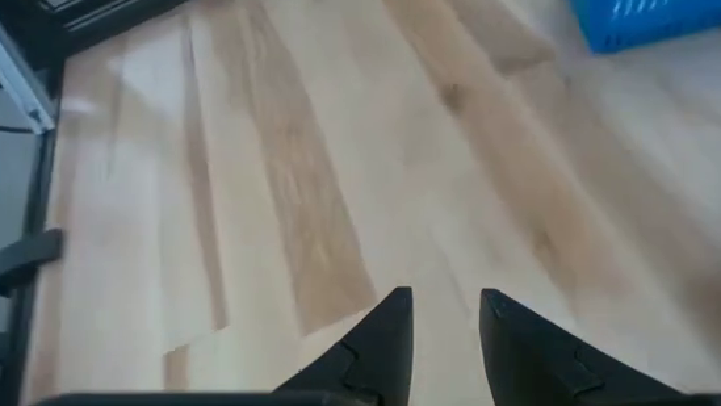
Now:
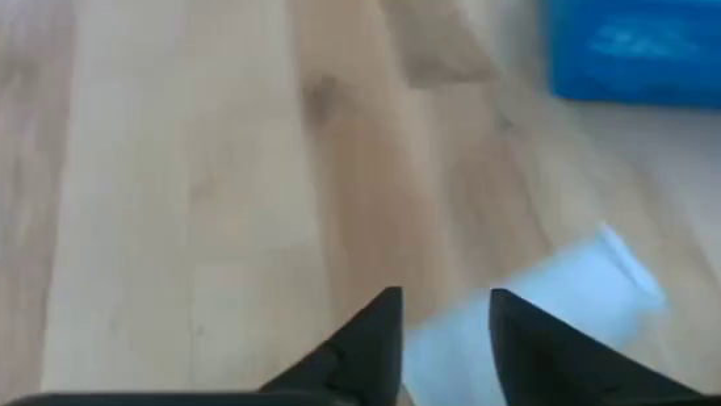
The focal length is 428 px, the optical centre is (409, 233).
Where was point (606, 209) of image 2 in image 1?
[645, 106]
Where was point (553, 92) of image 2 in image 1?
[593, 52]
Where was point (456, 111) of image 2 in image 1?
[535, 80]
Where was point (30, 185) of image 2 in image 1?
[320, 183]
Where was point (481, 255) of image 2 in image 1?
[574, 150]
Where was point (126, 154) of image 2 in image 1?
[360, 155]
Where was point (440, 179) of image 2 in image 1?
[537, 118]
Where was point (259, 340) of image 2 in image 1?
[464, 220]
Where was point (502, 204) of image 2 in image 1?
[578, 121]
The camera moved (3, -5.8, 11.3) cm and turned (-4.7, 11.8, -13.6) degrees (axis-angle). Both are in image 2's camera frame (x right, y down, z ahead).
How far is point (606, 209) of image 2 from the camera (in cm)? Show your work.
In image 1: (645, 106)
Lens distortion: small
With the camera's turn undone = (645, 106) rotated by (4.7, -11.8, 13.6) degrees = (569, 126)
Disparity in y = 126 − 209 = -83 px
Pixels from centre = 126 − 233 = -107 px
Depth = (focal length × move down − pixels from centre × move ahead) / disparity = (428 × (-5.8) − (-107) × 11.3) / (-83) = (-2482.4 − (-1209.1)) / (-83) = -1273.3 / (-83) = 15.3 cm
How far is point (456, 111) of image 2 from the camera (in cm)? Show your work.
In image 1: (535, 80)
Lens distortion: small
With the camera's turn undone = (535, 80) rotated by (4.7, -11.8, 13.6) degrees = (482, 71)
Disparity in y = 71 − 111 = -40 px
Pixels from centre = 71 − 233 = -162 px
Depth = (focal length × move down − pixels from centre × move ahead) / disparity = (428 × (-5.8) − (-162) × 11.3) / (-40) = (-2482.4 − (-1830.6)) / (-40) = -651.8 / (-40) = 16.3 cm
